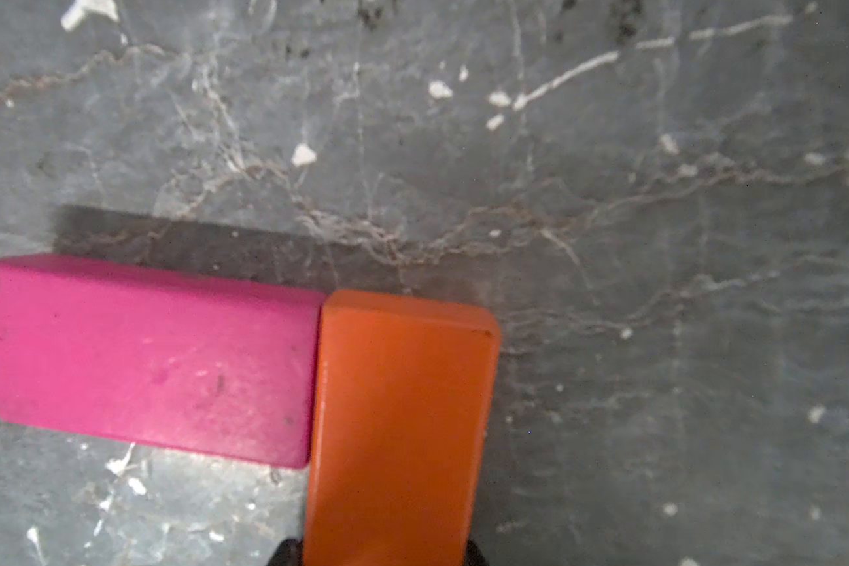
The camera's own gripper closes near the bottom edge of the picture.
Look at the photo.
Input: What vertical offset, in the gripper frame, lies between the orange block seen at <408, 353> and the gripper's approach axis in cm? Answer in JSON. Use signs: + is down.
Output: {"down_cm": -4.9}
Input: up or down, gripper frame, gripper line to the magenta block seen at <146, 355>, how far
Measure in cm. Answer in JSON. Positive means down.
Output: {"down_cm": -4.6}
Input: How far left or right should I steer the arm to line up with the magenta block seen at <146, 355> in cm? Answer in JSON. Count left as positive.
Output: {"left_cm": 4.3}
